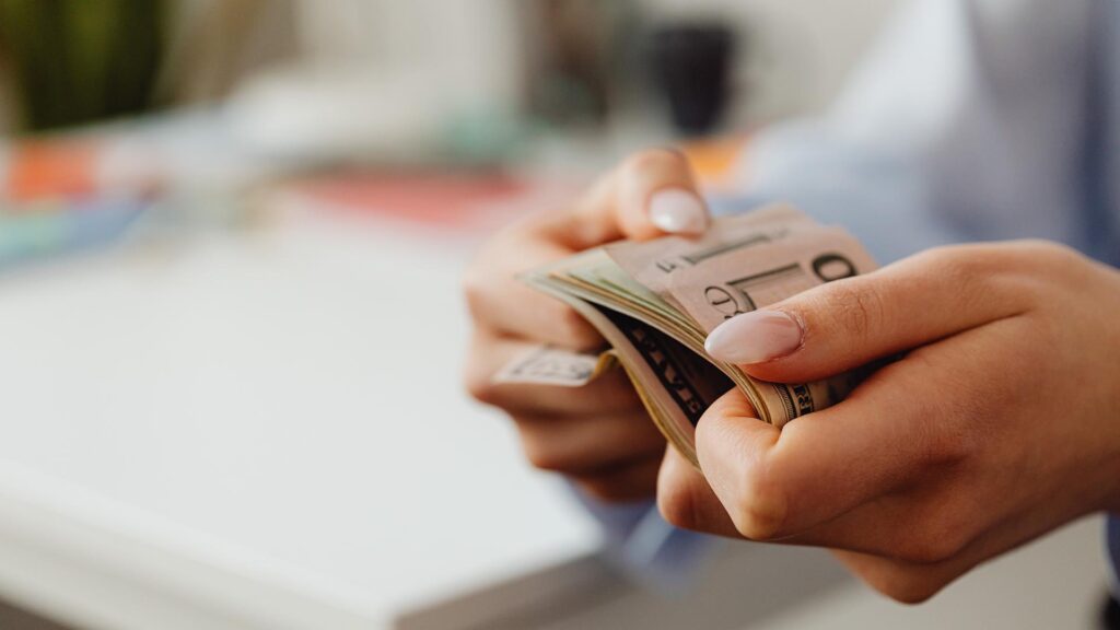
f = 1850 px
Q1. From this vantage point, how far off is the surface at (1006, 159) in m?
A1. 1.003 metres

Q2. need distance the surface at (1076, 378) to the surface at (451, 487)
Use m.
A2. 0.348 metres

Q3. What's the camera depth reading for the dark cup in m?
A3. 1.506 metres

Q4. Is the surface at (451, 487) or the surface at (1076, 378) the nearer one?
A4. the surface at (1076, 378)

Q5. Range to the surface at (1036, 7) in m?
A5. 0.980 metres

